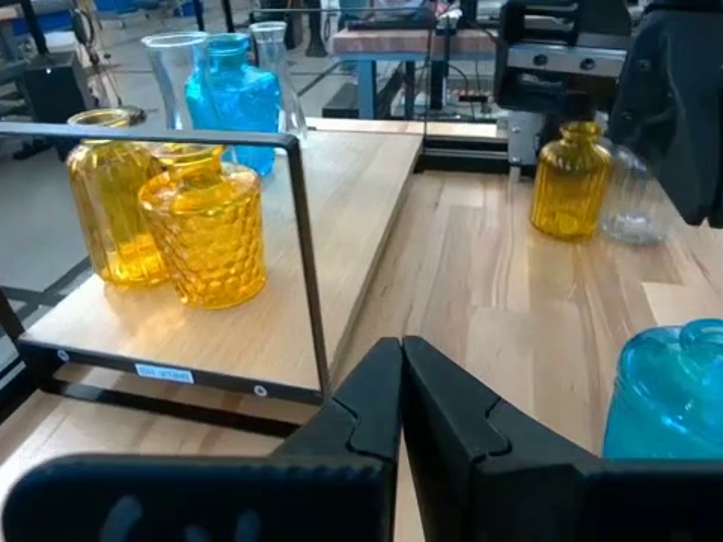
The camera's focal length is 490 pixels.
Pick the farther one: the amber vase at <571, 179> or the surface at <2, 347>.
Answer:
surface at <2, 347>
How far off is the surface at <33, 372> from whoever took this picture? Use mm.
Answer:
310
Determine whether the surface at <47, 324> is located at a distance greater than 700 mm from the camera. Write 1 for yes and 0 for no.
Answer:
0
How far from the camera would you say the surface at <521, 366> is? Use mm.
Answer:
324
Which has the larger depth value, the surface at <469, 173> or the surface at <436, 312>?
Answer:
surface at <469, 173>
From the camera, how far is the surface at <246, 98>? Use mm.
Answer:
431
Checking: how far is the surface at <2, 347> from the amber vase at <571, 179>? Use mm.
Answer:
1899
